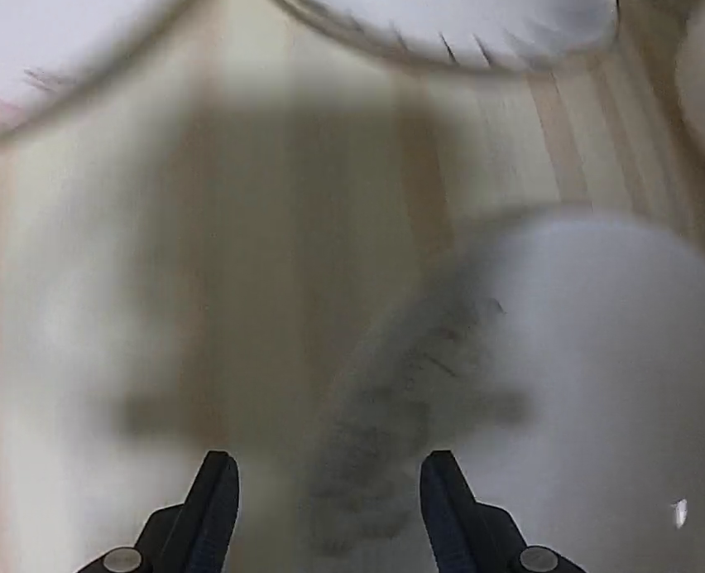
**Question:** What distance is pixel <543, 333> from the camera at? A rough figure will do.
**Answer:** 7 inches

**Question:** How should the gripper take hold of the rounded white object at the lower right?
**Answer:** Gently, by its rim.

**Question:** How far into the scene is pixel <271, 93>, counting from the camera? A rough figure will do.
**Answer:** 8 inches

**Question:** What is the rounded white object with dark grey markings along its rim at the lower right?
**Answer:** It appears to be a white plate or similar dish with a grey decoration near its rim.

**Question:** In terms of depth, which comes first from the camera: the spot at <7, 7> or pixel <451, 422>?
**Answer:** Pixel <451, 422>

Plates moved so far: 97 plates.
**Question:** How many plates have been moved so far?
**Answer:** So far, 97 plates have been moved.

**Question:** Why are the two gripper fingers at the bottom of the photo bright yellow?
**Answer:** The two gripper fingers are not bright yellow; they are black or very dark.

